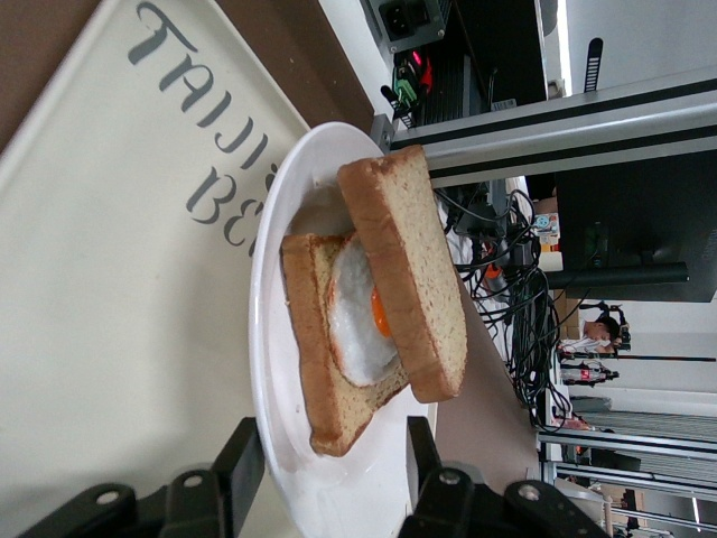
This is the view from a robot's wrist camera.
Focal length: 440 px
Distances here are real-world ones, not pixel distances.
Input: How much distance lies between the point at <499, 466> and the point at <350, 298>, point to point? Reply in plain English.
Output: Around 0.656 m.
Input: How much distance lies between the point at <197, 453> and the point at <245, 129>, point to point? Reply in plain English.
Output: Around 0.148 m.
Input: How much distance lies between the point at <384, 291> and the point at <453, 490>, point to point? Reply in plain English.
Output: Around 0.108 m.
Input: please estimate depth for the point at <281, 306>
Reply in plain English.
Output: Around 0.196 m.
